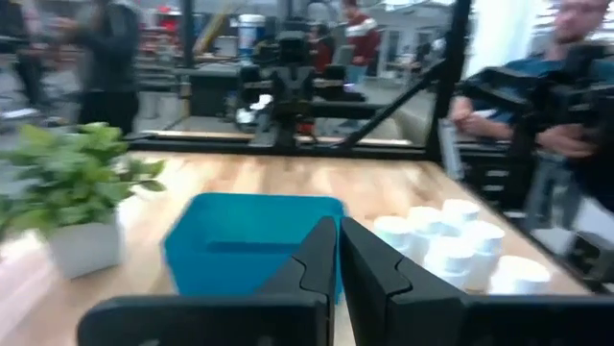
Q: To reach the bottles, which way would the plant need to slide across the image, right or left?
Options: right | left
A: right
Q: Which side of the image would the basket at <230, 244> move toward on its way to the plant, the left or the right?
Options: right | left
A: left
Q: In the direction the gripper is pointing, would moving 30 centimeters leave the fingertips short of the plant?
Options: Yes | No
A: No
